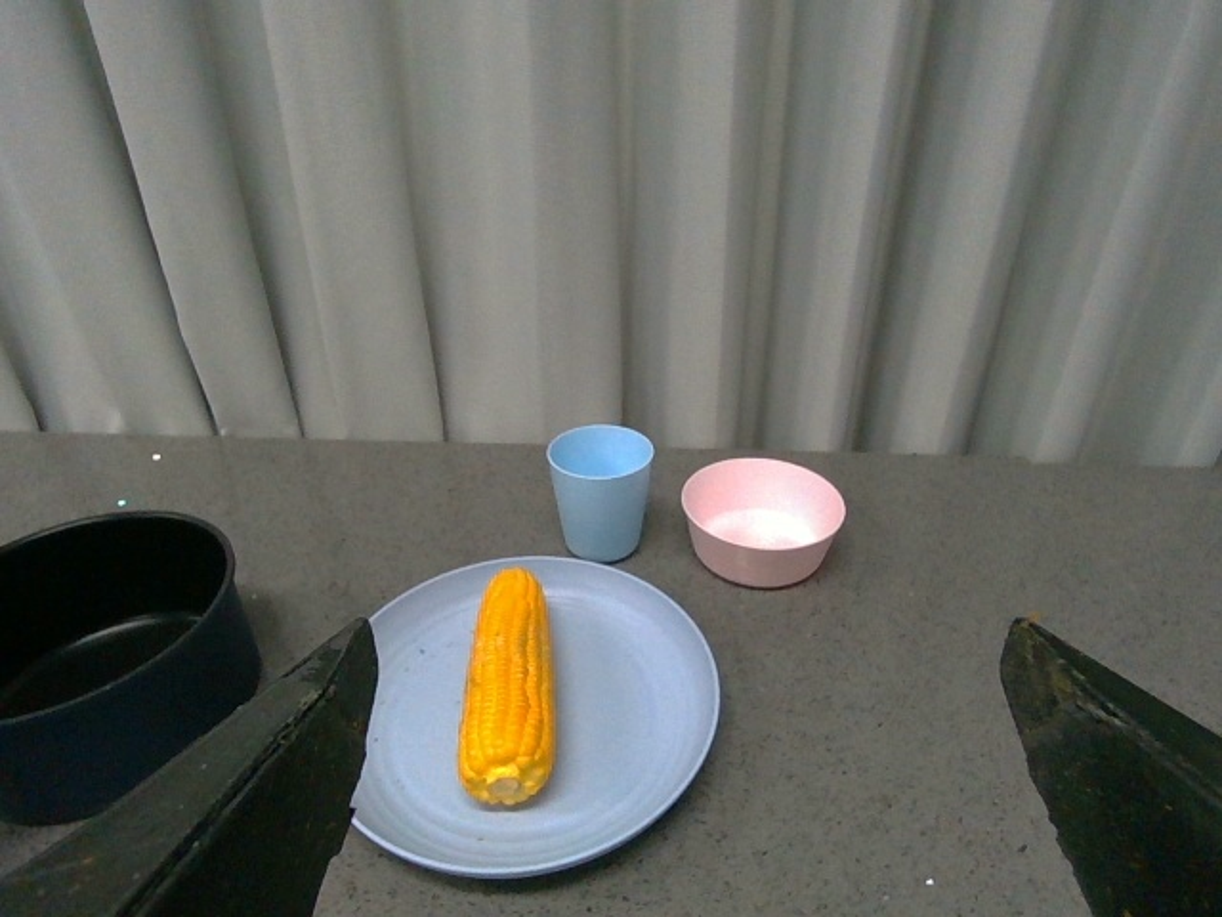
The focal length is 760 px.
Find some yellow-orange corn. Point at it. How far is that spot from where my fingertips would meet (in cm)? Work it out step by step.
Where the fingertips would meet: at (672, 638), depth ≈ 10.0 cm
Yellow-orange corn: at (506, 684), depth ≈ 40.1 cm
Forward = object depth - fingertip depth = 40.1 - 10.0 = 30.1 cm
Right of the fingertips ≈ -6.4 cm
Down from the fingertips ≈ 9.2 cm
Distance = √(forward² + right² + down²) = √(30.1² + (-6.4)² + 9.2²) = 32.1 cm
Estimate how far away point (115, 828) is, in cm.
6.4
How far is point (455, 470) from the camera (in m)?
0.690
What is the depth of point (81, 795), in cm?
38.3
